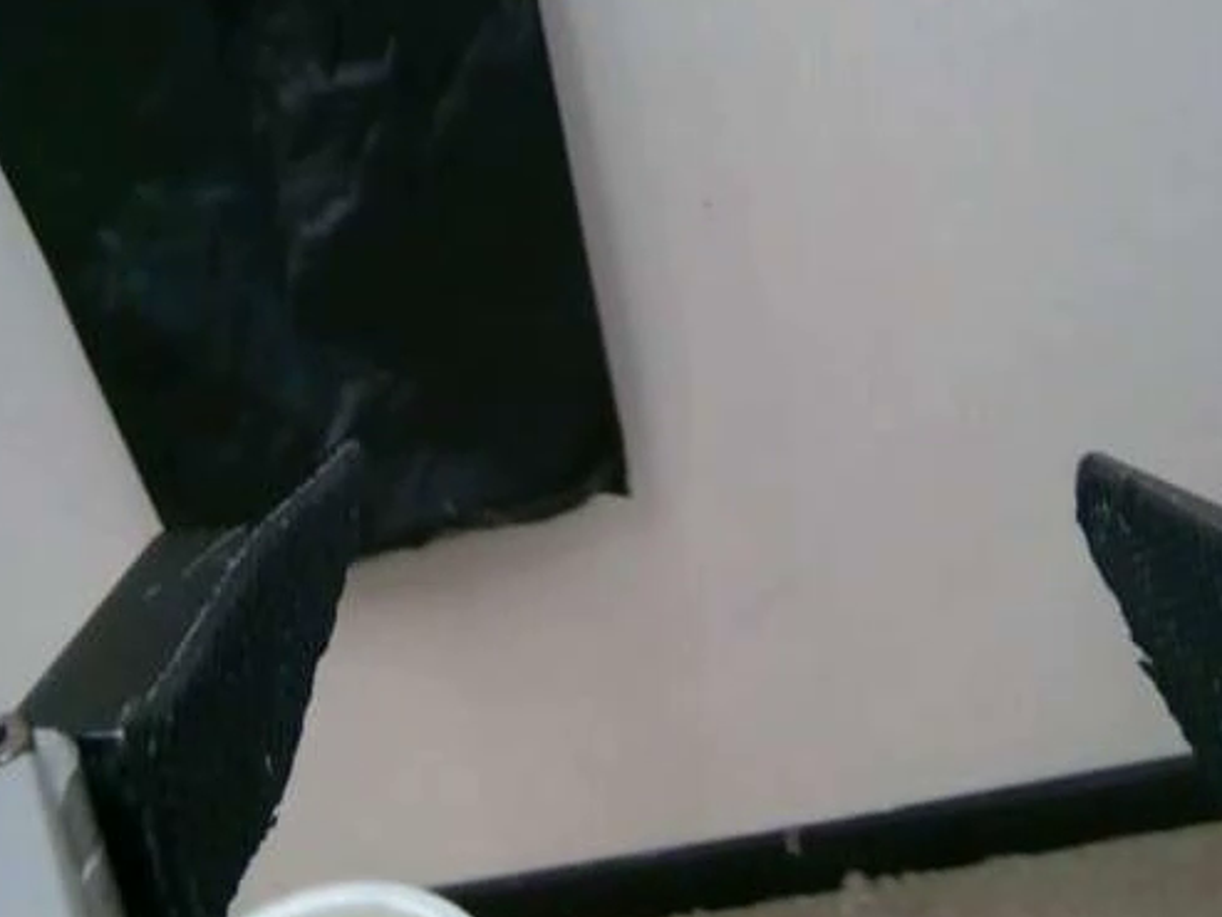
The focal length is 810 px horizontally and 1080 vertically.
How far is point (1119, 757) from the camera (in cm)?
60.8
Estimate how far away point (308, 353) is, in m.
0.502
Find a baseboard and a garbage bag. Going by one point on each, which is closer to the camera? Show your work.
Baseboard: at (1151, 796), depth ≈ 60.7 cm
Garbage bag: at (254, 70), depth ≈ 45.4 cm
Depths: 45.4 < 60.7
Answer: garbage bag
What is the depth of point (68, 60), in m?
0.448
